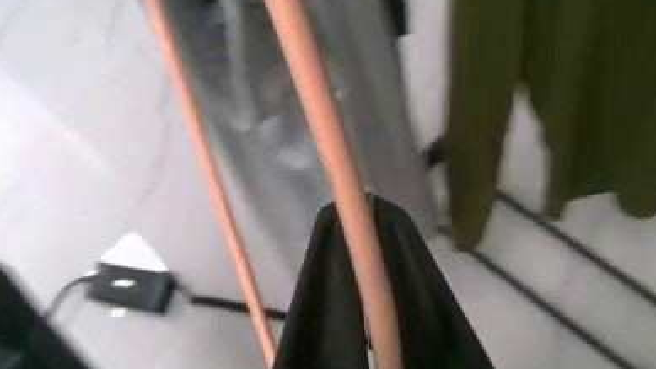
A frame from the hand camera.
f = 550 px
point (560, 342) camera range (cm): 106.1
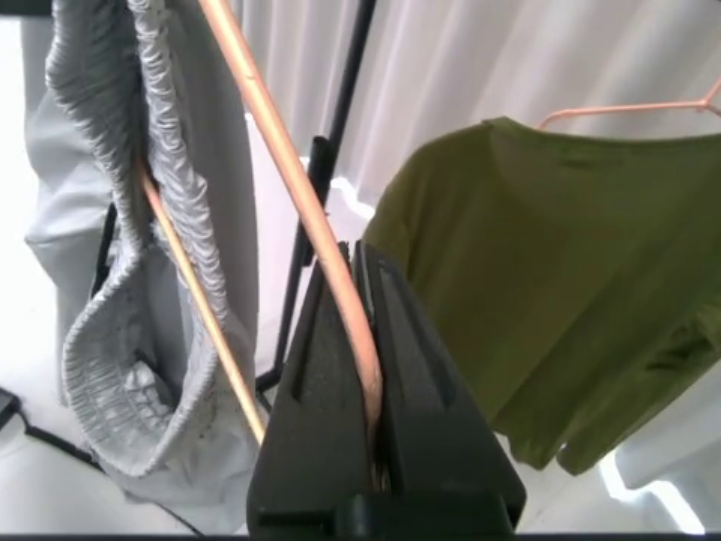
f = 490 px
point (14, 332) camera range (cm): 119.3
